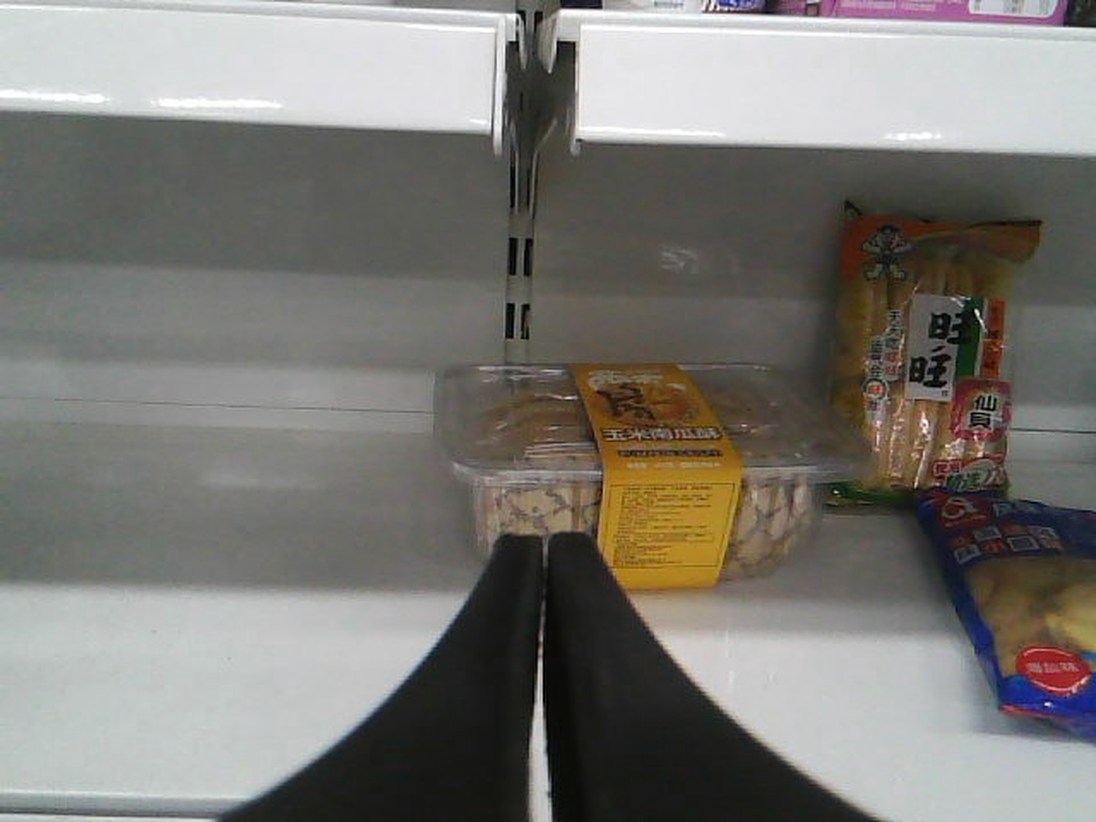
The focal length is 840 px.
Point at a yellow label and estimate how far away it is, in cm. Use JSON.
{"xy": [672, 480], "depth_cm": 43.3}
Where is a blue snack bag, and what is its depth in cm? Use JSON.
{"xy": [1018, 557], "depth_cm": 46.5}
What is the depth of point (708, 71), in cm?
21.0
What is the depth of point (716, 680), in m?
0.417
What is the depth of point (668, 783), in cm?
6.3
